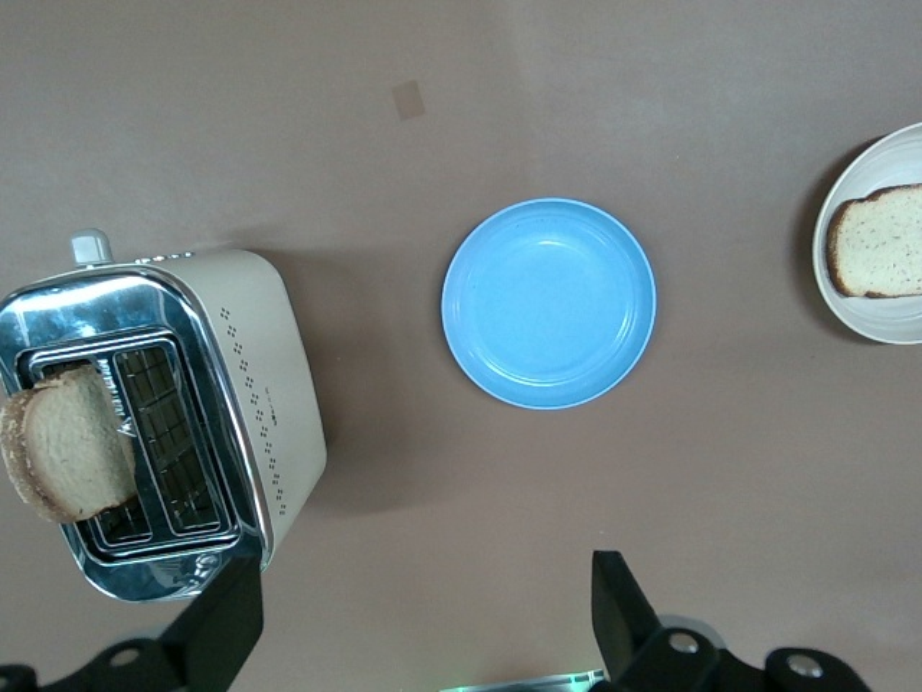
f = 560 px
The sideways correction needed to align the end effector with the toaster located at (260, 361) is 15 cm left.
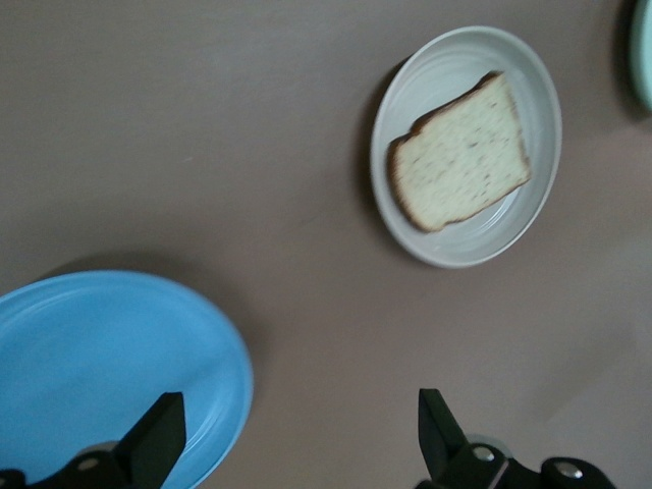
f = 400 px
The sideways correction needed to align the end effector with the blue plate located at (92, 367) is 16 cm left.
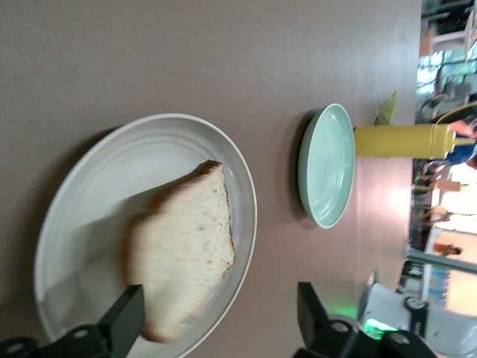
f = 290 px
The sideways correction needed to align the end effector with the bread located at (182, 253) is 3 cm left.
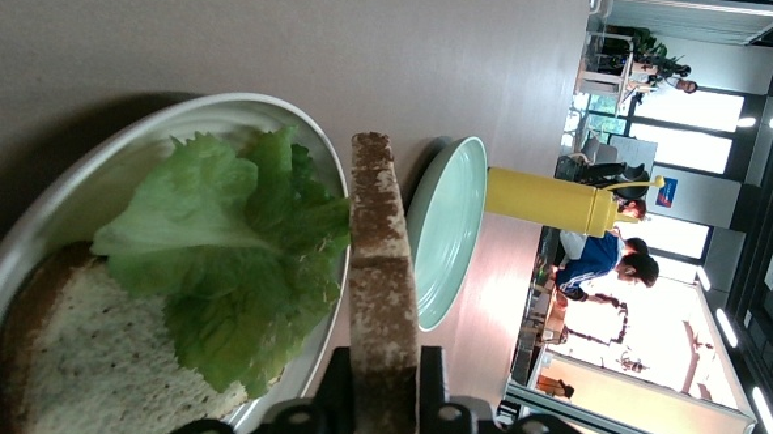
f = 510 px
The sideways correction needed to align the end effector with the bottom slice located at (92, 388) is 10 cm left.
